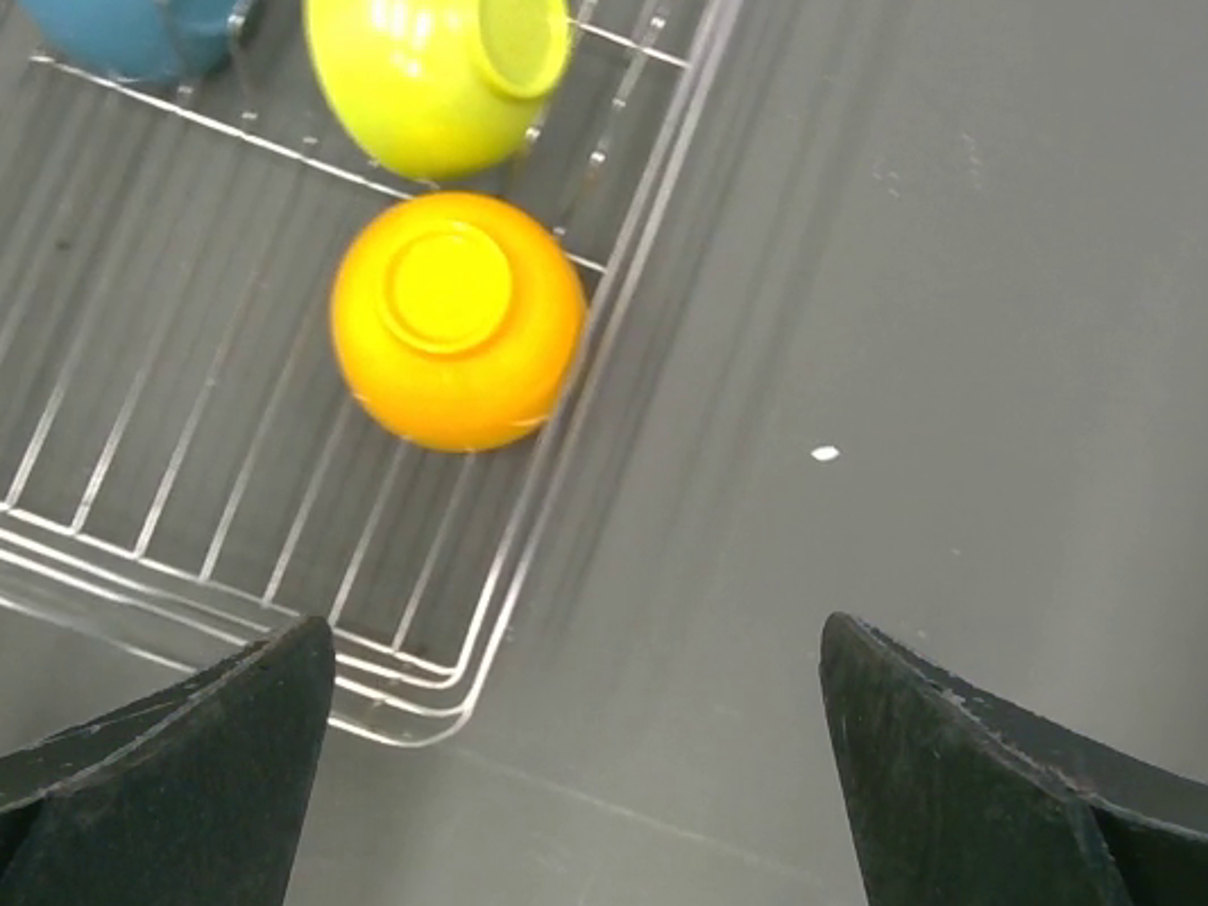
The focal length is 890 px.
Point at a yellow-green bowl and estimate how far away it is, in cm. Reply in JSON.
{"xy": [440, 60], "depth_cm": 32.4}
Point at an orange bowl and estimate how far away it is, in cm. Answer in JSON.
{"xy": [454, 297], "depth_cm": 34.2}
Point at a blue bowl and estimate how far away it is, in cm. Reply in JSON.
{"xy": [96, 14], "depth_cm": 34.6}
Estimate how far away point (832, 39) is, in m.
0.45
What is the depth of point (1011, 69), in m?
0.45
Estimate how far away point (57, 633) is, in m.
0.40
